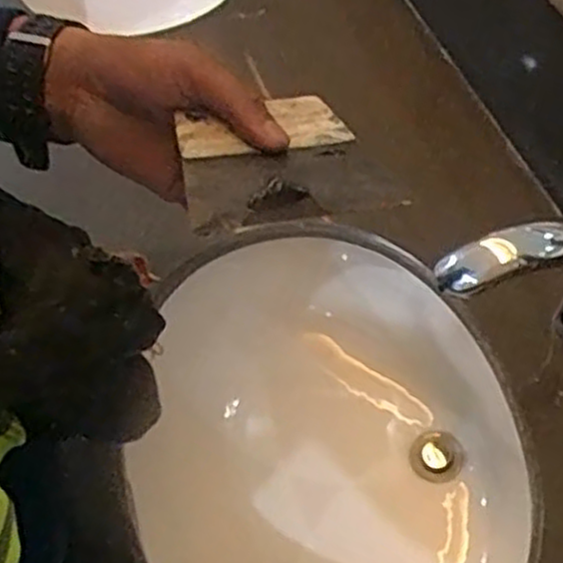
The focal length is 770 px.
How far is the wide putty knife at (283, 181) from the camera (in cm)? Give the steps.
Opposite edges: (190, 222), (409, 190)
Real span across the view ≈ 11.2 cm
Apparent span = √((409 - 190)² + (222 - 190)²) = 221 px
Distance = focal length × real span / apparent span = 770 × 11.2 / 221 = 39.0 cm
